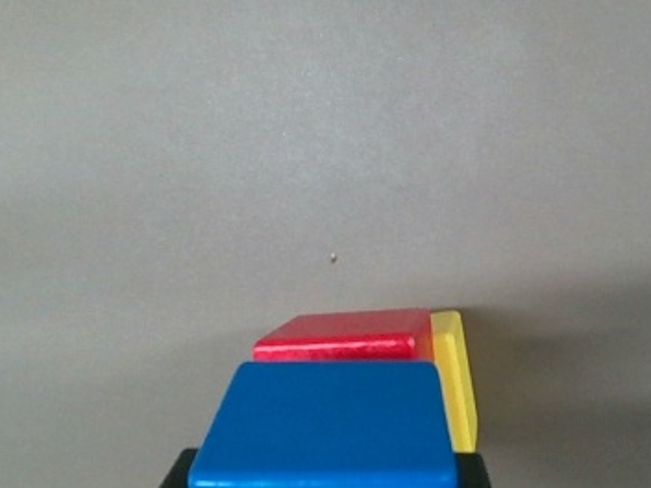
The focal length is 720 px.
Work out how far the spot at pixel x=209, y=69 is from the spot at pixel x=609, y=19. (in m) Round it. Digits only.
0.17
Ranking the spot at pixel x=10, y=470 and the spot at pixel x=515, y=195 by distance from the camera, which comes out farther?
spot at pixel x=10, y=470
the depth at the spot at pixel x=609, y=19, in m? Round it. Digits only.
0.27
